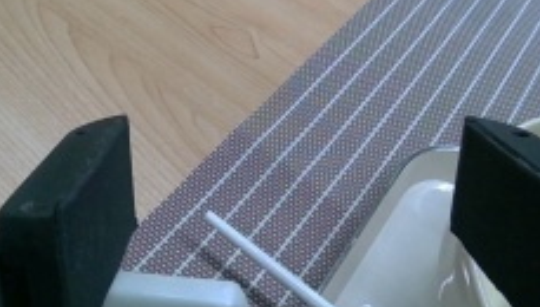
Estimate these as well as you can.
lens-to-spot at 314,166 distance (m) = 0.235
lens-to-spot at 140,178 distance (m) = 0.219
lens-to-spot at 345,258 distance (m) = 0.197
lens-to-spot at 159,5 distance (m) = 0.274
